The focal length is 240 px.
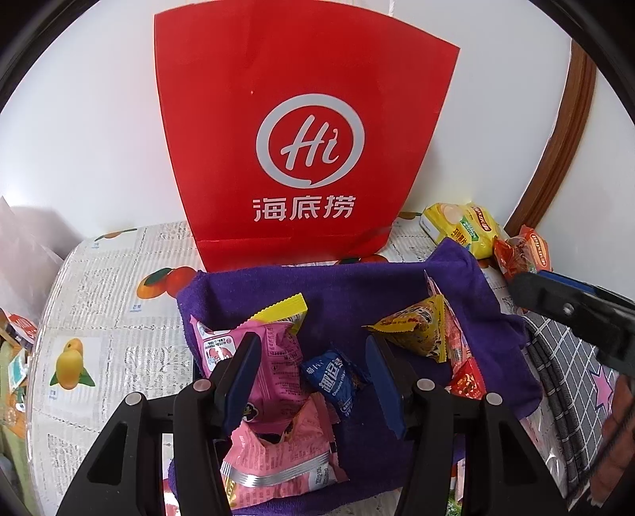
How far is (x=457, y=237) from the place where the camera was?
30.9 cm

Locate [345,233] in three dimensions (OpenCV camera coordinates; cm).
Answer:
(3.5, -4.6, 25.9)

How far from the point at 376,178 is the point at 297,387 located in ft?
0.622

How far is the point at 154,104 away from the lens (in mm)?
187

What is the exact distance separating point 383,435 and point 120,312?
0.997 ft

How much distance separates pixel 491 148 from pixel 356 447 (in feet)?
1.659

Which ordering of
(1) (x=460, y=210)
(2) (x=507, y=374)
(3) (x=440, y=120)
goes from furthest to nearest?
(1) (x=460, y=210), (3) (x=440, y=120), (2) (x=507, y=374)

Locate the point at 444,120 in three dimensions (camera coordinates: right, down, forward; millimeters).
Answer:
(199, -237, 275)

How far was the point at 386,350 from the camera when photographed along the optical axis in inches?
3.86

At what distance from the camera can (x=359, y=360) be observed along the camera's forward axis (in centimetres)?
21.5

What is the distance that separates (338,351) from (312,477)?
11.7 cm

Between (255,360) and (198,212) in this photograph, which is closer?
(255,360)

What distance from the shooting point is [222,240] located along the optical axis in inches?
9.33

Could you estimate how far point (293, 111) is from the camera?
0.142 metres

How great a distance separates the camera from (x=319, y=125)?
154mm

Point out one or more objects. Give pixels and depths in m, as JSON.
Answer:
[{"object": "purple towel", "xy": [357, 294], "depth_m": 0.256}, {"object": "yellow-edged wrapper", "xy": [284, 310], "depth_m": 0.190}, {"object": "fruit-print tabletop", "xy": [111, 302], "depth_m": 0.220}, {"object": "small blue packet", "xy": [333, 381], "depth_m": 0.165}, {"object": "red paper bag", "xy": [306, 131], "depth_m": 0.157}]

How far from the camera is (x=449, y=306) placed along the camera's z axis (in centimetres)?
23.6

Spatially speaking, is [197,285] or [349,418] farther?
[197,285]
